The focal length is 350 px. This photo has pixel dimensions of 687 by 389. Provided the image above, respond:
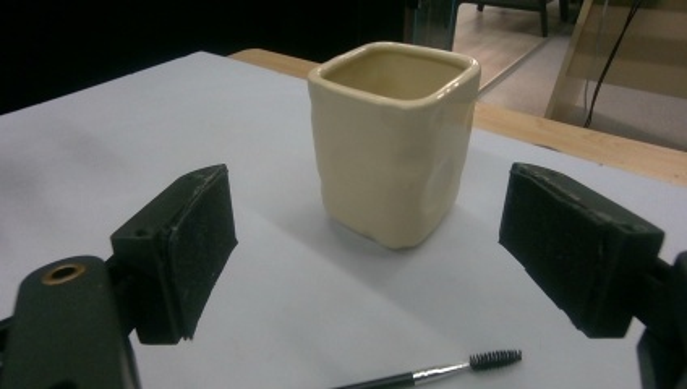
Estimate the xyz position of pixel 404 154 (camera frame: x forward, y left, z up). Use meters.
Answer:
(0.181, -0.032, 0.021)

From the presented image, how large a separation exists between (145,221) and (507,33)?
3.385 m

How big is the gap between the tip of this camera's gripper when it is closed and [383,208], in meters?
0.098

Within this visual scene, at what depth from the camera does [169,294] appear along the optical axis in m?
0.070

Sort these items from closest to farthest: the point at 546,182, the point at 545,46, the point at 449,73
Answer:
the point at 546,182 < the point at 449,73 < the point at 545,46

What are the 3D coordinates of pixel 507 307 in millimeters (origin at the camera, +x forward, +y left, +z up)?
(196, -93, -63)

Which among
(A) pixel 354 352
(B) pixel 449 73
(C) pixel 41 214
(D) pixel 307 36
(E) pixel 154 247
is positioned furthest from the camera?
(D) pixel 307 36

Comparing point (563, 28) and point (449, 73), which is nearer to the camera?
point (449, 73)

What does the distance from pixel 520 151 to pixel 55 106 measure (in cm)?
56.6

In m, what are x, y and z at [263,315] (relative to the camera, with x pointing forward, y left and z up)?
(0.204, 0.046, -0.070)

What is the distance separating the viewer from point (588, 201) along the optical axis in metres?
0.078

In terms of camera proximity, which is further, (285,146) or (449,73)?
(285,146)

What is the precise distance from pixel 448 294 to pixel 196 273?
163 mm

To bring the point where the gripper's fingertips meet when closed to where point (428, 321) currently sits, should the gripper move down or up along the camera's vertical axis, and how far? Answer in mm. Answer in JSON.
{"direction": "down", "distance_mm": 61}

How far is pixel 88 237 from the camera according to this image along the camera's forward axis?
26.7cm

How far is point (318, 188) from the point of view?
0.966 feet

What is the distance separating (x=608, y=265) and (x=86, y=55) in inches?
36.64

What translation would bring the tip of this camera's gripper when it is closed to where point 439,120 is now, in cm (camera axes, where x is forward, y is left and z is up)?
(6.4, -4.0, 4.6)

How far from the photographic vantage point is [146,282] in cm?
6.9

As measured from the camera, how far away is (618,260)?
0.227ft

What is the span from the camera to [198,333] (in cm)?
19.8

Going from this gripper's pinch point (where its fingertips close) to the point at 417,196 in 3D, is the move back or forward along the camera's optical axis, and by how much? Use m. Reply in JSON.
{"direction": "forward", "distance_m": 0.089}

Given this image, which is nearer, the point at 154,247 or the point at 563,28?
the point at 154,247

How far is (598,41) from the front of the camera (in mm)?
1220

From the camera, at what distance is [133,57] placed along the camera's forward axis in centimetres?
79.8

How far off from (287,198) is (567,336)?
20.5 centimetres

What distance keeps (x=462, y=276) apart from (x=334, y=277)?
0.079 m
